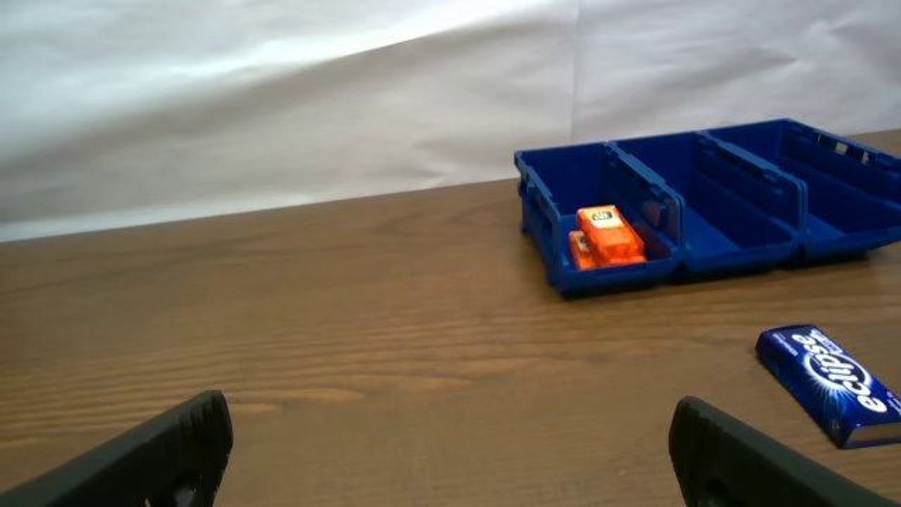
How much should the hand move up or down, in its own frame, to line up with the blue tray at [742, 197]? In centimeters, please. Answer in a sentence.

The up/down move of the end effector in its own frame that lines it up with the blue tray at [742, 197] is 6.4 cm down.

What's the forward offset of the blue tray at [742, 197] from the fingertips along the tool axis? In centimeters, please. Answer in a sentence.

In the pointing direction, the distance still to close between the jaws and the blue tray at [742, 197] is 34.0 cm.

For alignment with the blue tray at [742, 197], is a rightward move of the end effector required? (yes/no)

yes

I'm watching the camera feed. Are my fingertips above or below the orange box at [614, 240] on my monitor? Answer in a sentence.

The fingertips appear below the orange box at [614, 240] in the image.

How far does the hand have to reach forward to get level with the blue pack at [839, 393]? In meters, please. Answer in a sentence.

The forward offset of the blue pack at [839, 393] from the gripper's fingertips along the gripper's axis is 0.139 m.

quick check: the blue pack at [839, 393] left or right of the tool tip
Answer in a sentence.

Compared with the jaws, the blue pack at [839, 393] is off to the right.

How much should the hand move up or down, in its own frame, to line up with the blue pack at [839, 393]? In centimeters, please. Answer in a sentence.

The gripper's vertical error to the blue pack at [839, 393], expressed in its own frame, is 11.1 cm down.

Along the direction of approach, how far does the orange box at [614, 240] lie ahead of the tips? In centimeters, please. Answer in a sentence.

Ignoring sideways offset, the orange box at [614, 240] is ahead of the fingertips along the gripper's axis by 28.4 cm.

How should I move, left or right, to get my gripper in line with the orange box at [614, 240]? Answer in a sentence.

To line up with the orange box at [614, 240], the gripper must shift right.

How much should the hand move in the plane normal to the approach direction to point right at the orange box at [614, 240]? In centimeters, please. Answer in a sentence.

The in-plane displacement from the gripper axis to the orange box at [614, 240] amounts to 12.7 cm right and 8.5 cm down.

